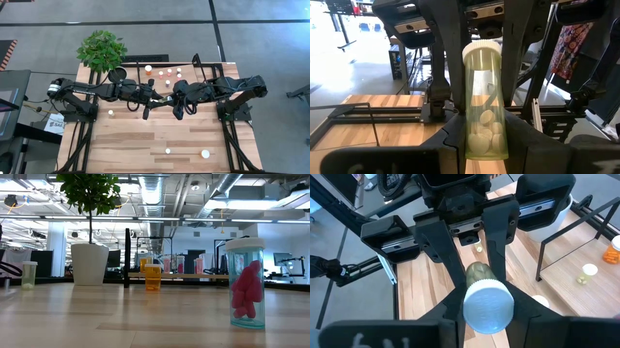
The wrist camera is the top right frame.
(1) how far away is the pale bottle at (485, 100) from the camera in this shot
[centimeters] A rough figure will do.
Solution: 8
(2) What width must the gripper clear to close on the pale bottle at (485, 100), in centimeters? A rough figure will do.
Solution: 2
